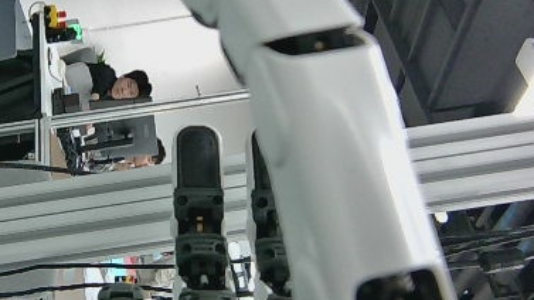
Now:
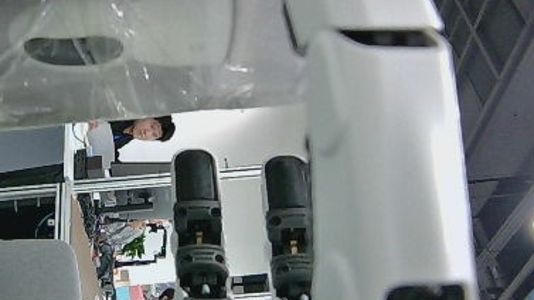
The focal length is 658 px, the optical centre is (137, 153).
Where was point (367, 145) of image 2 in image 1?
moved
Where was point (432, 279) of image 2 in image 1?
moved
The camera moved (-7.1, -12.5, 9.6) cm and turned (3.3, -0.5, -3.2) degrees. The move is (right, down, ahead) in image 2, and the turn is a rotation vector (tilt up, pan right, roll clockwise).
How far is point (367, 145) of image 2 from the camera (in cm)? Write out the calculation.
Same point in image 1: it moved, so can't triangulate
Depth by eye ≈ 8.3 cm
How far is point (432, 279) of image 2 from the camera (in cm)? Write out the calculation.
Same point in image 1: it moved, so can't triangulate
Depth by eye ≈ 7.9 cm
